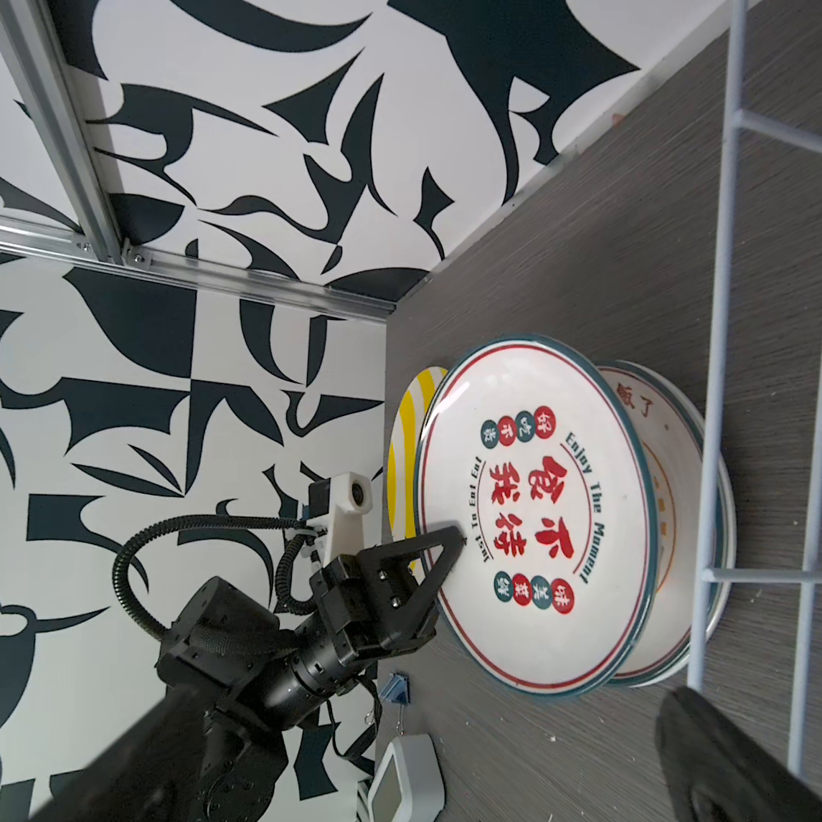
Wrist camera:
Along where the gripper points, the separation between its tips and the top plate at (529, 450) is 19.7 centimeters.
The left/right displacement of the top plate at (529, 450) relative to the tool tip is 4.8 centimeters right.
